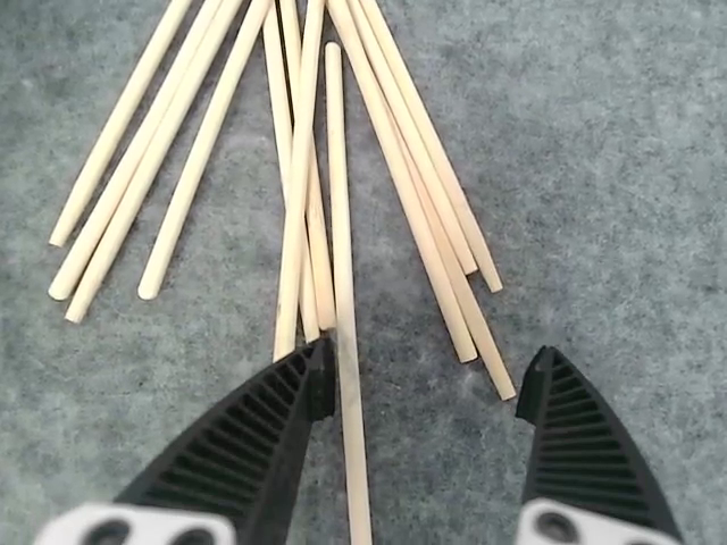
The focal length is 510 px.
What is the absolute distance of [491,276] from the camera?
16.1cm

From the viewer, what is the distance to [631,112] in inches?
7.12

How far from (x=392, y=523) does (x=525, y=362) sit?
0.061 meters

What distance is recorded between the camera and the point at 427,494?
0.481 feet

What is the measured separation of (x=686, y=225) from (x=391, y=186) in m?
0.098

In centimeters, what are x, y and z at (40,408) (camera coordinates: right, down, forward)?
(-9.2, 4.0, 15.0)

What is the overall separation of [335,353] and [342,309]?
1.4 centimetres

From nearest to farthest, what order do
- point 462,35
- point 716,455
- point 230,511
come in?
1. point 230,511
2. point 716,455
3. point 462,35

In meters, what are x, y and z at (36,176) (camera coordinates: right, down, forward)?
(-0.105, -0.030, 0.168)

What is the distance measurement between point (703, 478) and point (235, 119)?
0.183m

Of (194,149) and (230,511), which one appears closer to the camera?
(230,511)

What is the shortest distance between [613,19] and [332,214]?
129 millimetres

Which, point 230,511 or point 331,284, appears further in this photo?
point 331,284

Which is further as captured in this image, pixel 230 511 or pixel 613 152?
pixel 613 152

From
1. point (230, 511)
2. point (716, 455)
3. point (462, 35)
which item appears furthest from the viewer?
point (462, 35)

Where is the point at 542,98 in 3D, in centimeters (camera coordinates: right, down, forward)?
(6.4, -6.0, 18.1)

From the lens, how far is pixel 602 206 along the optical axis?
17.2 cm

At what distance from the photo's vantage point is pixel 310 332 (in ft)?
0.508

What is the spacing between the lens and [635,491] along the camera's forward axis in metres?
0.080

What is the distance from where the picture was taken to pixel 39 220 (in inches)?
6.46

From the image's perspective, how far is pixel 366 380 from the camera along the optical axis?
0.154 m

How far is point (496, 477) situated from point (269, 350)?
7.6 centimetres

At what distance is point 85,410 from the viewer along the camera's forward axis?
0.492ft
